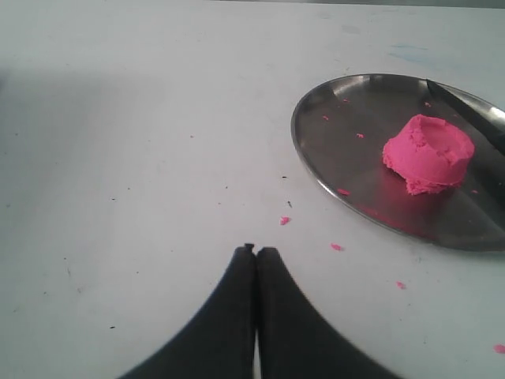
The gap between the jaw tips and the round steel plate at (339, 134) is about 12 inches.
To be in line with the black knife at (473, 114), the fingertips should slide 10 inches to the right.
The pink dough at (430, 152) lies to the gripper's right.
For the fingertips to be even with the black knife at (473, 114), the arm must advance 13 inches.
